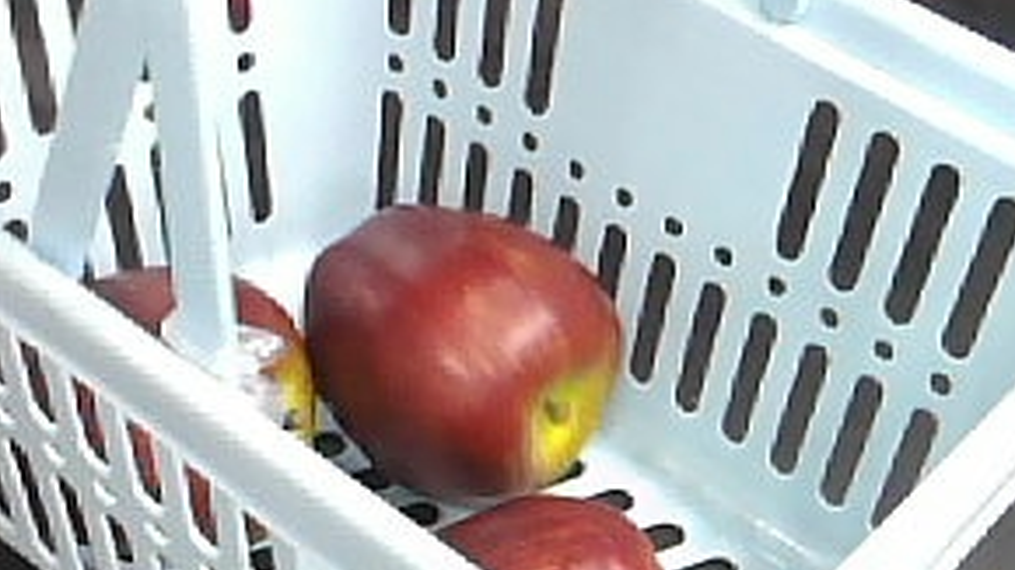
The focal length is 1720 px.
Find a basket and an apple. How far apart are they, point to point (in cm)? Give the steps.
Basket: pixel (894, 257), depth ≈ 40.7 cm
Apple: pixel (463, 344), depth ≈ 43.1 cm
Difference across the image ≈ 10.5 cm
Depth difference = 43.1 - 40.7 = 2.4 cm
Distance = √(difference across the image² + depth difference²) = √(10.5² + 2.4²) = 10.8 cm
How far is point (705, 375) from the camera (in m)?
0.49
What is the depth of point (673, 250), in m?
0.45
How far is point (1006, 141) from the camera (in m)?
0.38
